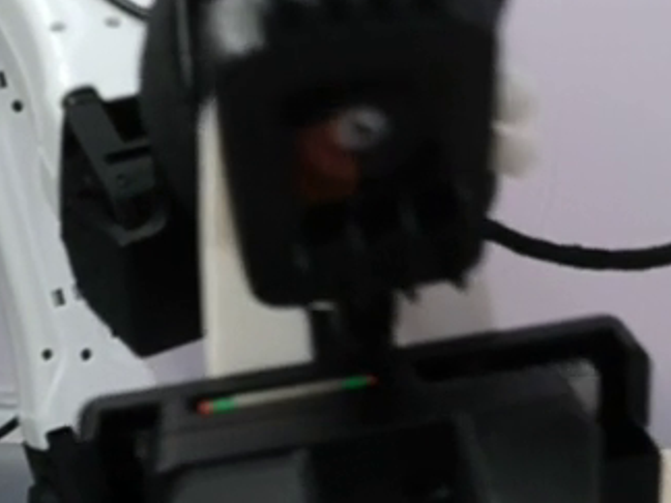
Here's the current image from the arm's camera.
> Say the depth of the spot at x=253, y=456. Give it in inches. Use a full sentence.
The distance from the camera to the spot at x=253, y=456 is 6.2 inches.
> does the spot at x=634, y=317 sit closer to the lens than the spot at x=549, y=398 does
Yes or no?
No
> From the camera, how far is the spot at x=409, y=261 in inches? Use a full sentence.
The spot at x=409, y=261 lies at roughly 5.5 inches from the camera.
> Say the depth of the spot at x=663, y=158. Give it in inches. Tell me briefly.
The depth at the spot at x=663, y=158 is 26.4 inches.
